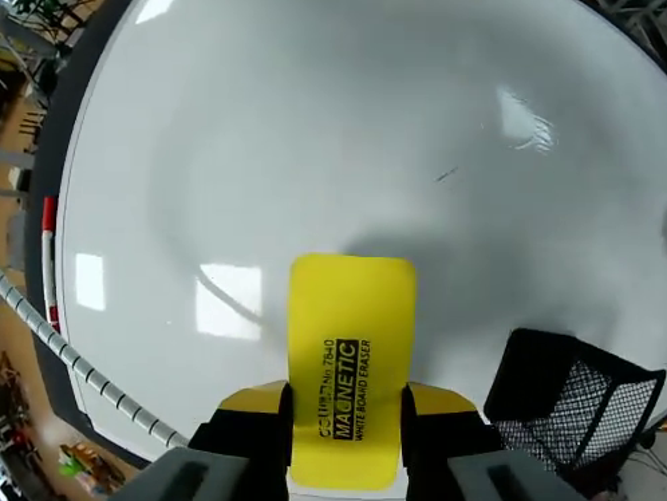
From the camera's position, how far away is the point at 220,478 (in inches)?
1.74

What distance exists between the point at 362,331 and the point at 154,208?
0.555 ft

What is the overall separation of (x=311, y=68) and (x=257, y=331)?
0.177 metres

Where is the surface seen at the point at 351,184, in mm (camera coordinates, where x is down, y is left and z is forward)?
(-39, -10, 164)

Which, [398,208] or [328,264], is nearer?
[328,264]

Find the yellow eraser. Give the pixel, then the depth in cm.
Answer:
(352, 339), 9.3 cm

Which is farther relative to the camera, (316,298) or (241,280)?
(241,280)

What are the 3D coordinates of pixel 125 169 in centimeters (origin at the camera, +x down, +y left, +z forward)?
(-6.6, 16.6, 17.3)

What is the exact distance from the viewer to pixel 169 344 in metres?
0.172

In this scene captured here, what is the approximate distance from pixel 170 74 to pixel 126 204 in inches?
4.39

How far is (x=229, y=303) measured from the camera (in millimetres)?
169

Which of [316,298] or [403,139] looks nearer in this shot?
[316,298]

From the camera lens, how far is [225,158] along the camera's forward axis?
0.551 feet

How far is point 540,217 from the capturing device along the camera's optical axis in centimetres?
15.6

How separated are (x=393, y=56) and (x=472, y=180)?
0.102 m

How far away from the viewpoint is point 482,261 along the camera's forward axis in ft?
0.522

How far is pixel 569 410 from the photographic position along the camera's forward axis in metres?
0.147

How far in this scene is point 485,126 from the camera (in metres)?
0.158
